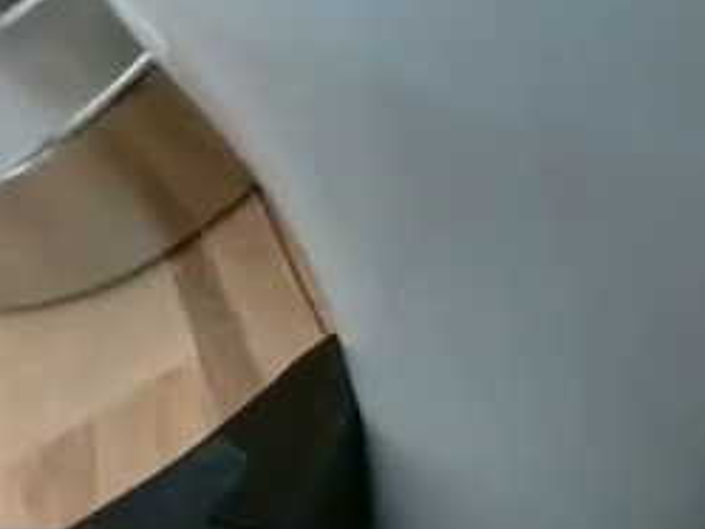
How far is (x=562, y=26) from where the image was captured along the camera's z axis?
0.220ft

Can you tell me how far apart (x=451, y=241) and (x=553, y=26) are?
0.02m

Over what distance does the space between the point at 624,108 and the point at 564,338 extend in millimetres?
19

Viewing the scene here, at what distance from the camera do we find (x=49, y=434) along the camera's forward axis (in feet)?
0.48

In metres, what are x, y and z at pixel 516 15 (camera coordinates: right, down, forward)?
(0.013, -0.019, 0.068)

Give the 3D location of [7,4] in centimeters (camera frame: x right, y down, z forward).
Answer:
(-4.9, -3.7, 13.3)

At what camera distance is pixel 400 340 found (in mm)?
82

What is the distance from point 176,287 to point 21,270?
0.079 ft

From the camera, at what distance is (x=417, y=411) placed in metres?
0.08

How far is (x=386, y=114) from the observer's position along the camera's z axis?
0.242ft

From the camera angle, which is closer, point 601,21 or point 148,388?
point 601,21

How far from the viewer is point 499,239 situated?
73 millimetres

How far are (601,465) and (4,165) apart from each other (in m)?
0.09

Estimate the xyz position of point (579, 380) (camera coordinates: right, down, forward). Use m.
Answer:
(0.019, 0.010, 0.075)

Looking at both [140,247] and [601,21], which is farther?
[140,247]

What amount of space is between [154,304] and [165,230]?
0.038ft

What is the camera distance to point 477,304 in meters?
0.07

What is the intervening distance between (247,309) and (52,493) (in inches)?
1.55

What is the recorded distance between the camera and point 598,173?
2.73 inches

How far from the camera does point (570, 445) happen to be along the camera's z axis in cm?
7.7

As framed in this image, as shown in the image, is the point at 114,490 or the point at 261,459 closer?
the point at 261,459
